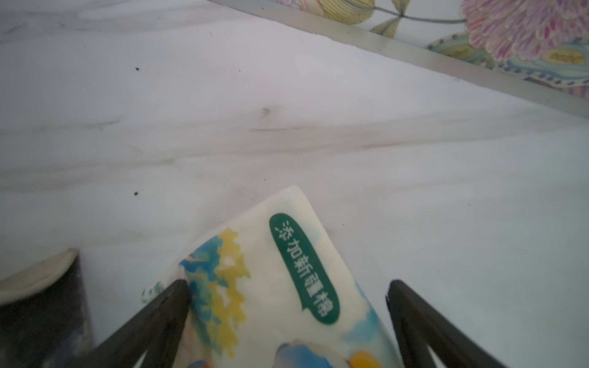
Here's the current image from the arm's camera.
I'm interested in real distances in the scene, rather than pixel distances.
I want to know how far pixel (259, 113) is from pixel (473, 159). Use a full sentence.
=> The distance separating pixel (259, 113) and pixel (473, 159) is roughly 6.3 inches.
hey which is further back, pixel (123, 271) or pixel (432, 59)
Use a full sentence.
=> Seen from the camera, of pixel (123, 271) and pixel (432, 59) the further one is pixel (432, 59).
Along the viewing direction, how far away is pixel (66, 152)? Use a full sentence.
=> Pixel (66, 152) sits 6.0 inches from the camera.
